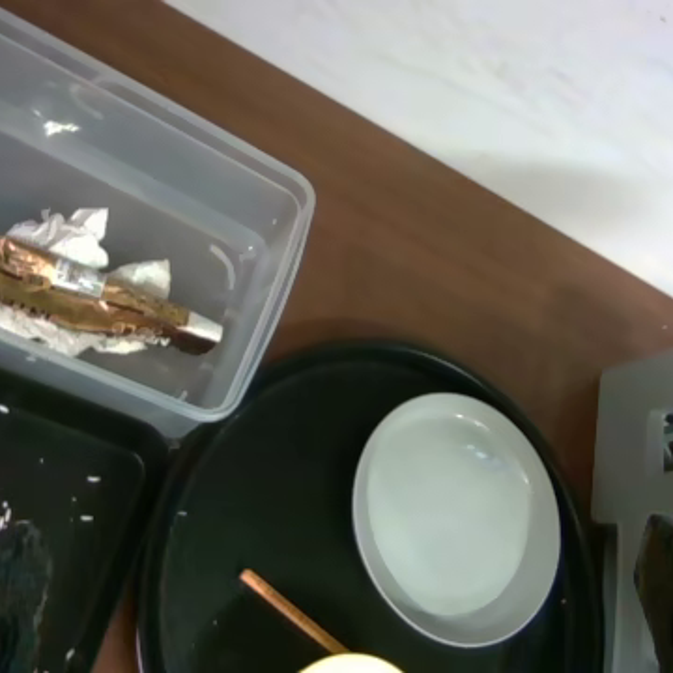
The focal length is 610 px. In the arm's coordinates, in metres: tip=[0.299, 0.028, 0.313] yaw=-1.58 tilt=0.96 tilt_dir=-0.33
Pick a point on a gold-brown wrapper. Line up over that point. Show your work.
Gold-brown wrapper: at (70, 296)
Where the gripper would land: (122, 600)
Error right in the image ≈ -0.064 m
Error up in the image ≈ 0.169 m
Image right, in the arm's axes = (cos(yaw), sin(yaw)) = (cos(-1.58), sin(-1.58)) = (-0.009, -1.000)
Image up, in the arm's axes = (-sin(yaw), cos(yaw)) = (1.000, -0.009)
Move = error right × image right + error up × image up = -0.064 × (-0.009, -1.000) + 0.169 × (1.000, -0.009) = (0.170, 0.062) m
New position = tip + move = (0.299, 0.028) + (0.170, 0.062) = (0.469, 0.090) m
Length of the move = √(0.170² + 0.062²) = 0.181 m
Lined up before the move (within 0.02 m)? 0.181 ≥ 0.02, so no
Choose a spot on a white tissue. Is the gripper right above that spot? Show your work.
White tissue: at (71, 232)
Where the gripper would land: (122, 600)
Error right in the image ≈ -0.071 m
Error up in the image ≈ 0.212 m
Image right, in the arm's axes = (cos(yaw), sin(yaw)) = (cos(-1.58), sin(-1.58)) = (-0.009, -1.000)
Image up, in the arm's axes = (-sin(yaw), cos(yaw)) = (1.000, -0.009)
Move = error right × image right + error up × image up = -0.071 × (-0.009, -1.000) + 0.212 × (1.000, -0.009) = (0.213, 0.069) m
New position = tip + move = (0.299, 0.028) + (0.213, 0.069) = (0.512, 0.097) m
Length of the move = √(0.213² + 0.069²) = 0.224 m
Lined up (within 0.02 m)? 0.224 ≥ 0.02, so no
